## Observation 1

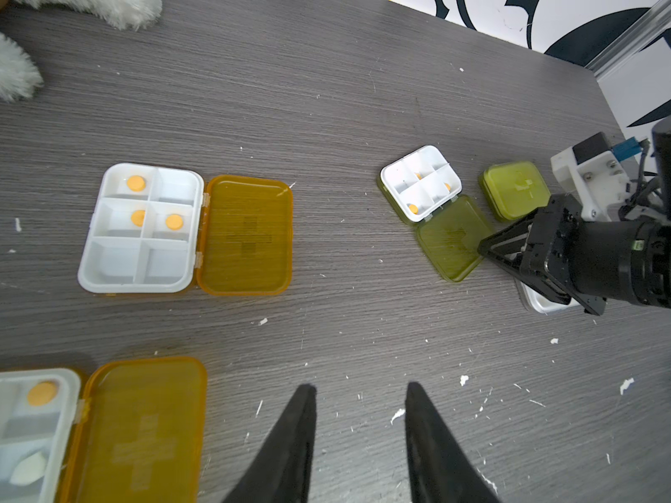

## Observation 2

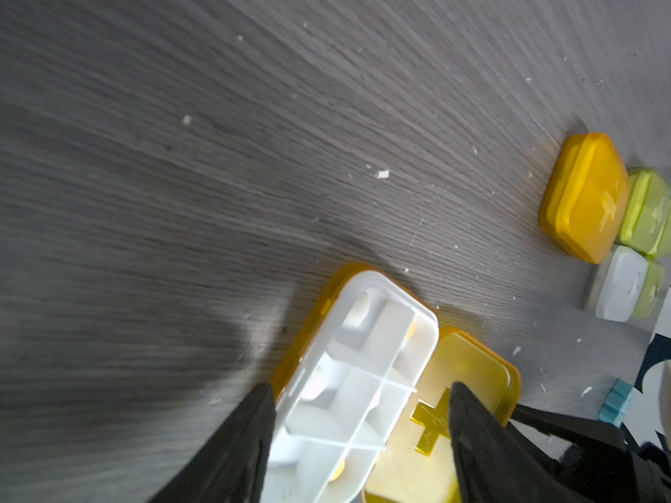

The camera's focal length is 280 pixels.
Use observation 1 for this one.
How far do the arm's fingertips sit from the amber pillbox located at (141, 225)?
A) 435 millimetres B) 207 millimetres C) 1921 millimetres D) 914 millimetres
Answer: B)
